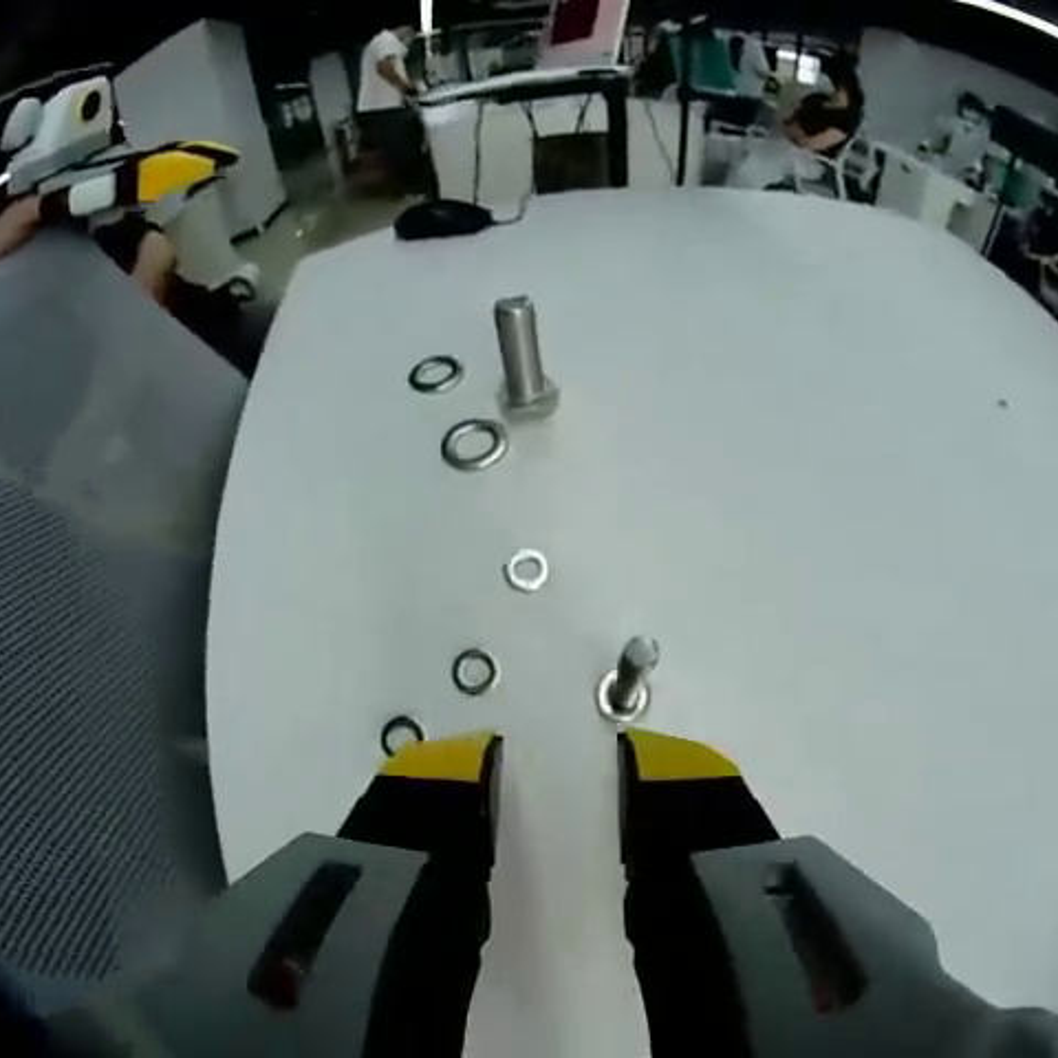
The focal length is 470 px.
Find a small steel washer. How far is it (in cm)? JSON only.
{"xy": [479, 428], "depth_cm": 24.9}
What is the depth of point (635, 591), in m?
0.190
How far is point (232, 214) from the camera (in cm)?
254.2
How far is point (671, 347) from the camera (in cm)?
27.9
